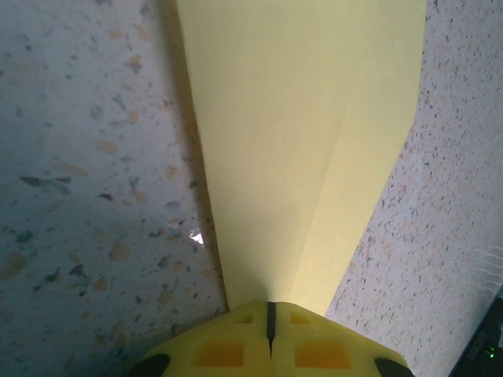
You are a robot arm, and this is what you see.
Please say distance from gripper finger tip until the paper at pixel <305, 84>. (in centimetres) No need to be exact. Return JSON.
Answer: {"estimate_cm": 7}
